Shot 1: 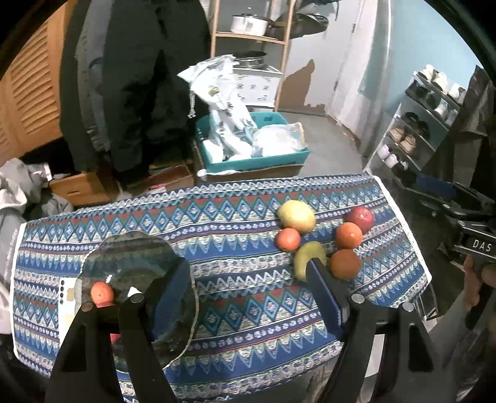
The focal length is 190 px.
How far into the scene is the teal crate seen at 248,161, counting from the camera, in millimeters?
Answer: 536 mm.
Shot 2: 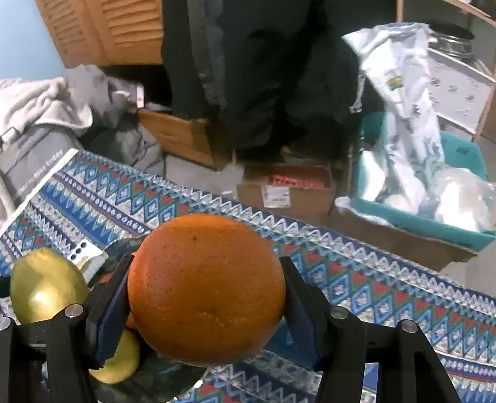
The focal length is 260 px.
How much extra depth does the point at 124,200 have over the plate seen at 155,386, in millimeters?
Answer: 176 mm.
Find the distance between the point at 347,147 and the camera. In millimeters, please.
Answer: 554 mm.
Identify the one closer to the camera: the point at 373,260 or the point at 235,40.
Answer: The point at 373,260.
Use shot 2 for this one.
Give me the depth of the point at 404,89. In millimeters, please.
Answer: 347 mm.
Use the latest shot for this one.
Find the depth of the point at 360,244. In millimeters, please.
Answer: 328 mm.
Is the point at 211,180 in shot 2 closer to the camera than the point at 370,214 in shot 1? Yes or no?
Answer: No.
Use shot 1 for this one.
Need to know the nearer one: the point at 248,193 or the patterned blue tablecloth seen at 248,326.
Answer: The patterned blue tablecloth seen at 248,326.
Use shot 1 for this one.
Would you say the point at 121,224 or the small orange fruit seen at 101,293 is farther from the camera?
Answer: The point at 121,224.
